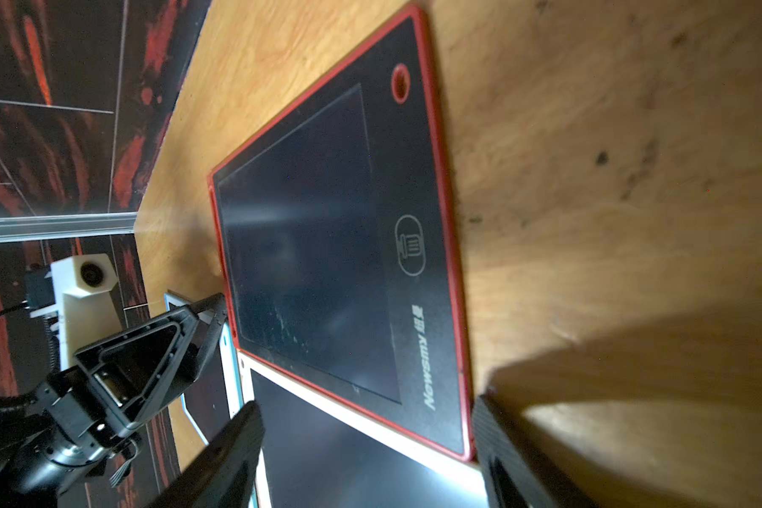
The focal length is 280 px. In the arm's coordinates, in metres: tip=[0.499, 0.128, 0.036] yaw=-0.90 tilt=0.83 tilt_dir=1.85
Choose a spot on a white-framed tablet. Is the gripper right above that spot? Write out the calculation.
White-framed tablet: pixel (345, 456)
Where the gripper would land: (404, 381)
Offset right in the image: about -0.037 m
Offset up in the image: about -0.059 m
Image right, in the arm's axes = (cos(yaw), sin(yaw)) = (cos(-0.90), sin(-0.90)) = (0.622, -0.783)
Image up, in the arm's axes = (-sin(yaw), cos(yaw)) = (0.783, 0.622)
Move = offset right * image right + offset up * image up = -0.037 * (0.622, -0.783) + (-0.059) * (0.783, 0.622) = (-0.069, -0.008) m
New position = tip + move = (0.499, 0.128) + (-0.069, -0.008) = (0.430, 0.120) m
Distance to move = sqrt((-0.069)^2 + (-0.008)^2) = 0.069 m
Lined up (within 0.02 m)? 0.069 >= 0.02, so no
